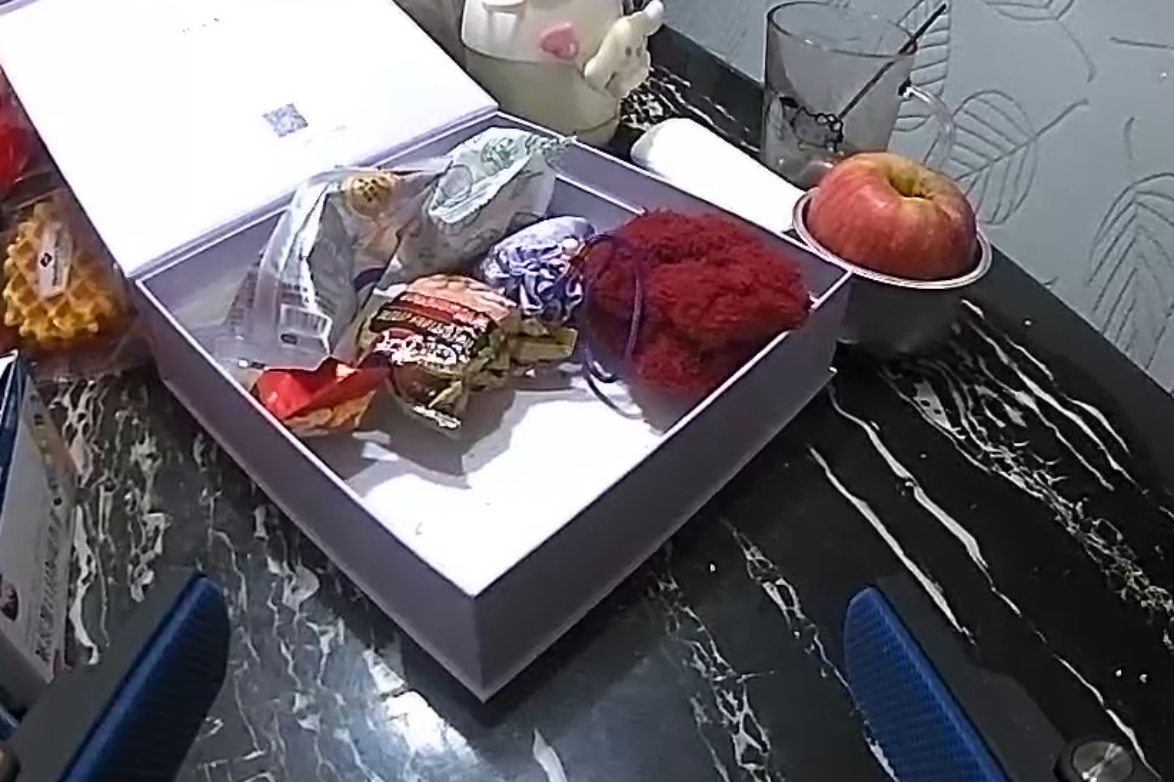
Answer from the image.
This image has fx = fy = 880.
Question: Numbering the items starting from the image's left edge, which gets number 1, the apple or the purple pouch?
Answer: The purple pouch

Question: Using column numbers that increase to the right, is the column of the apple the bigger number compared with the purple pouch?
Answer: Yes

